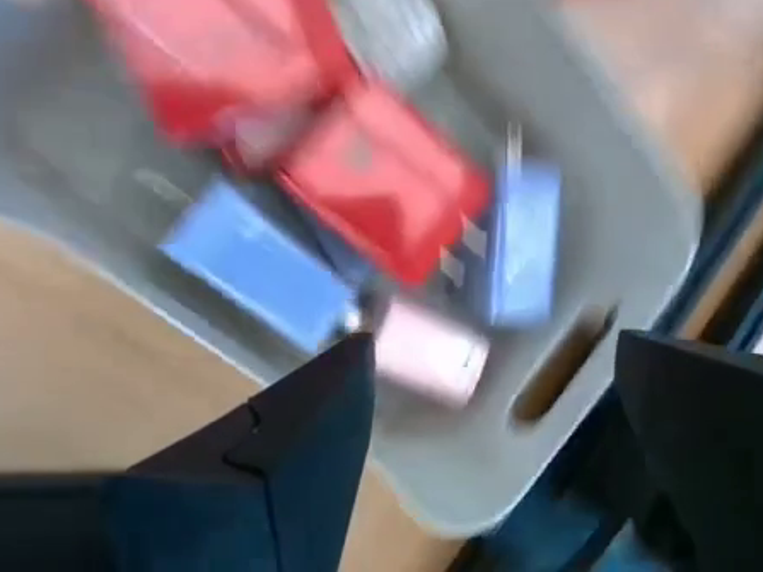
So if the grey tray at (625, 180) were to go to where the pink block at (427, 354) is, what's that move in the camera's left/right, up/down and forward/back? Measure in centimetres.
7.2 centimeters left, 6.2 centimeters down and 0.6 centimeters back.
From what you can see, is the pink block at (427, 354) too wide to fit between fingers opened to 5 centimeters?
No.
